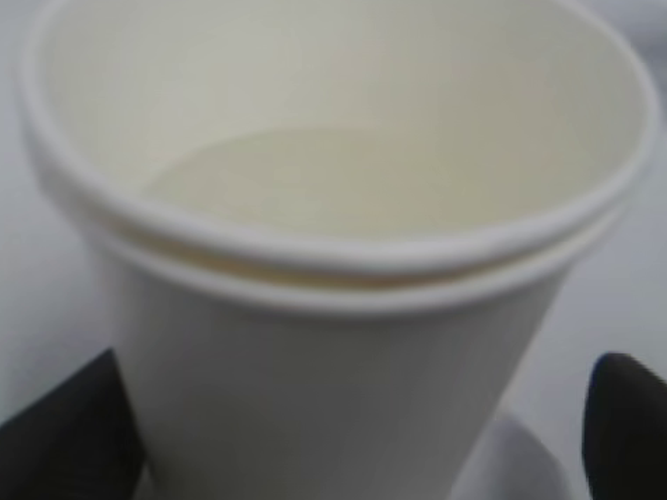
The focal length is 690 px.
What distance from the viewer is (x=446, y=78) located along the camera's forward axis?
0.103m

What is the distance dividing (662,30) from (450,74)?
0.257 meters

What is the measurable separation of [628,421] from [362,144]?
5.8 centimetres

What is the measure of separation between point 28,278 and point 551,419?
0.395ft

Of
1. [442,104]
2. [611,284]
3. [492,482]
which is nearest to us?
[442,104]

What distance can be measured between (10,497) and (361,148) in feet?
0.218

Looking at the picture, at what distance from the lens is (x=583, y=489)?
132 mm

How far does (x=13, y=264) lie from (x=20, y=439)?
89 mm

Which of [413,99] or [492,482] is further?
[492,482]

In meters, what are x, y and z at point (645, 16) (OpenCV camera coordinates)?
(0.150, -0.113, 0.320)

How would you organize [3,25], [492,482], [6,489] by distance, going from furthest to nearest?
1. [3,25]
2. [492,482]
3. [6,489]

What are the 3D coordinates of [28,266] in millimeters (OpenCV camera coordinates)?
(-72, 3, 167)

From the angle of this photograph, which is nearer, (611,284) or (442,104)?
(442,104)

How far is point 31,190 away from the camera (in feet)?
0.618

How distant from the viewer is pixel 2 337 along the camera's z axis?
0.495 ft

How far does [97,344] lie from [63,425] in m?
0.060

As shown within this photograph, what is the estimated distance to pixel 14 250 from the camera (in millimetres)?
170

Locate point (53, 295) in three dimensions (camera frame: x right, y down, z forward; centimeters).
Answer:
(-6.3, 1.0, 16.1)

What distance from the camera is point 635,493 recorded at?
0.337ft

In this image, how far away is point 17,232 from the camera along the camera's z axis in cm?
17.6

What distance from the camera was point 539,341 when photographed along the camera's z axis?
0.159 metres

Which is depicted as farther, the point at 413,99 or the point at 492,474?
the point at 492,474

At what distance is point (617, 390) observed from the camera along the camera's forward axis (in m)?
0.107
